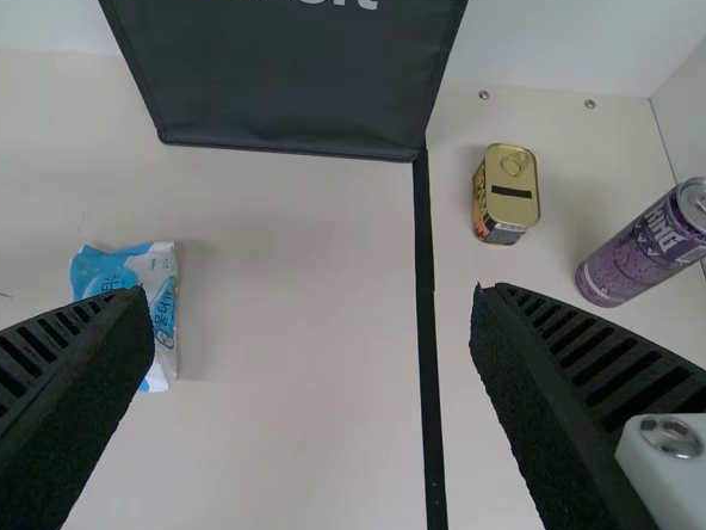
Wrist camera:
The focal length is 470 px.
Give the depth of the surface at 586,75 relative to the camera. About 23.7 inches
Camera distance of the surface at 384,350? About 17.6 inches
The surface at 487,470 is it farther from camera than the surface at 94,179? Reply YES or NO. NO
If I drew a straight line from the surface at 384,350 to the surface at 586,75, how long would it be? About 17.7 inches
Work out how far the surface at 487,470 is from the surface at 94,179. About 19.2 inches
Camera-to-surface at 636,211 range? About 21.5 inches
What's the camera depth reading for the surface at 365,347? About 17.6 inches
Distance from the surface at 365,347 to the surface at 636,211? About 14.2 inches
